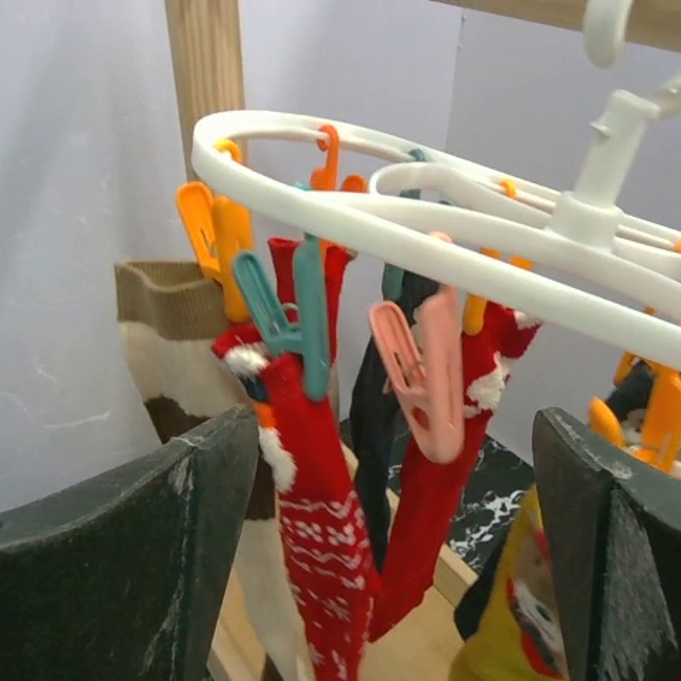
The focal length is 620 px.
If a depth cutoff kept only the closer of the pink clip and the red sock near column 407, row 552, would the pink clip be cut out?
Answer: No
Under the rule 'ignore the pink clip unless it is the nearer of it and the red sock near column 407, row 552 to the lens', is the pink clip ignored?
Answer: No
Suppose the wrist-camera picture is spun 180 degrees. Of the pink clip or the red sock near column 407, row 552, which ends up closer to the image's top?
Answer: The red sock
